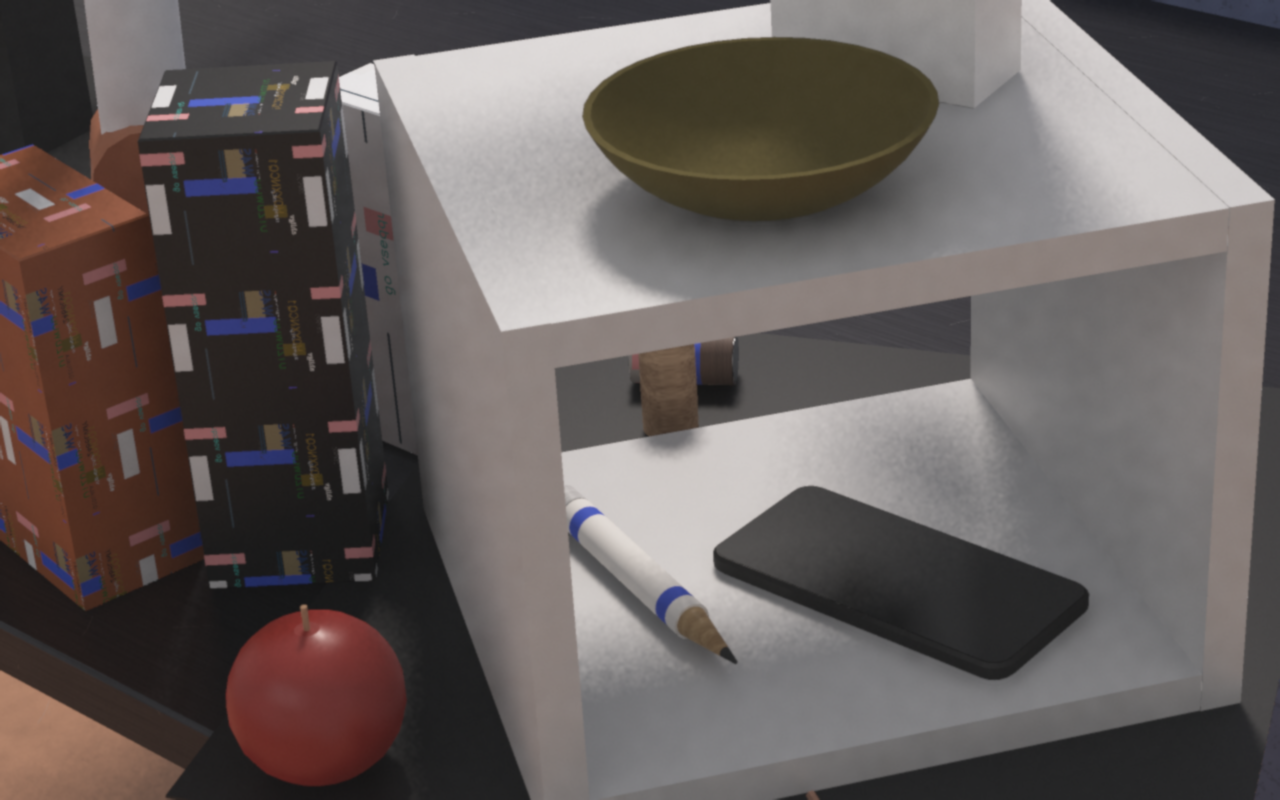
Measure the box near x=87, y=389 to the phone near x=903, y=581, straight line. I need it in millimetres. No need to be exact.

343 millimeters

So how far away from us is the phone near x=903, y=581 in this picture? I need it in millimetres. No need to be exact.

1082 millimeters

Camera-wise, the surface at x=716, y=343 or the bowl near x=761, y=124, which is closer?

the bowl near x=761, y=124

